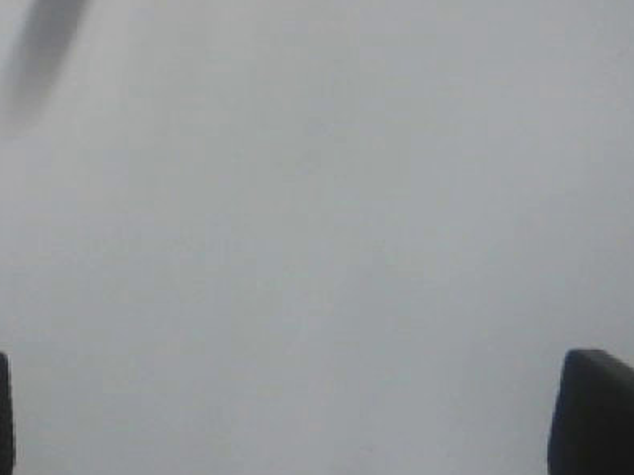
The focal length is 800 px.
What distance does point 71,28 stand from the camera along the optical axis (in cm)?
46.2

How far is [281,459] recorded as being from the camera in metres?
0.341

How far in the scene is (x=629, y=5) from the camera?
49.6 centimetres

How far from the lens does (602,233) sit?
0.409 meters

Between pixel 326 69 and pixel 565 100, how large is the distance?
0.134 metres

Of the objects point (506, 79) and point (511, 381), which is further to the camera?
point (506, 79)

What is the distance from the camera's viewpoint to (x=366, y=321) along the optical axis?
375mm

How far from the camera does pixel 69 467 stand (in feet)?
1.094

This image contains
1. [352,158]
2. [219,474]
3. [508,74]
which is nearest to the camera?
[219,474]

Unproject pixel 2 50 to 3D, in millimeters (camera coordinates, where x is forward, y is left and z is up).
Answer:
(450, 180, 107)

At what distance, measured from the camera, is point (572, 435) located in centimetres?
11.7

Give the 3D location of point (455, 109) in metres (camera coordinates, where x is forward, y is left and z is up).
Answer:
(0.445, -0.076, 0.071)

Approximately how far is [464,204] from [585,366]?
0.999ft

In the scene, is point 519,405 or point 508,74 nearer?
point 519,405

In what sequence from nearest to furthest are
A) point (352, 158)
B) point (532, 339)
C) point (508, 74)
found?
point (532, 339)
point (352, 158)
point (508, 74)

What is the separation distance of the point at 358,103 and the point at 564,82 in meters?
0.119

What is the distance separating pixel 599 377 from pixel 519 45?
0.396 meters

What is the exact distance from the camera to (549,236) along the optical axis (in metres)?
0.406

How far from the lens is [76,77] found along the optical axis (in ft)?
1.450

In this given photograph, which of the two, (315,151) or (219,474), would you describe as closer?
(219,474)

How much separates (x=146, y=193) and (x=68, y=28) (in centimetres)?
13.0

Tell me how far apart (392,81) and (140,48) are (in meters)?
0.146

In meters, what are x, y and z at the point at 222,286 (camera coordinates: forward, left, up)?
(0.380, 0.045, -0.023)
